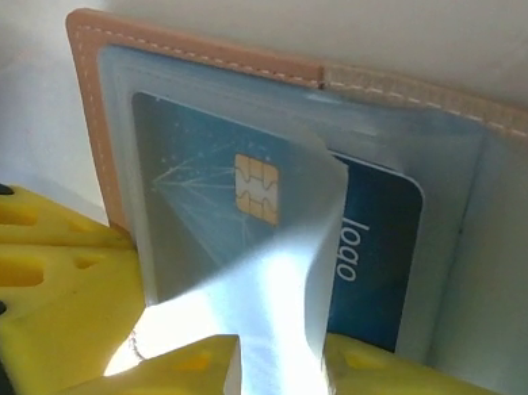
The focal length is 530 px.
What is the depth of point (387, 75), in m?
0.078
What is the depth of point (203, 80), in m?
0.087
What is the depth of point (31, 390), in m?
0.097
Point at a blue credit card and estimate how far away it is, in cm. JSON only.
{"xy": [383, 200], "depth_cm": 7.6}
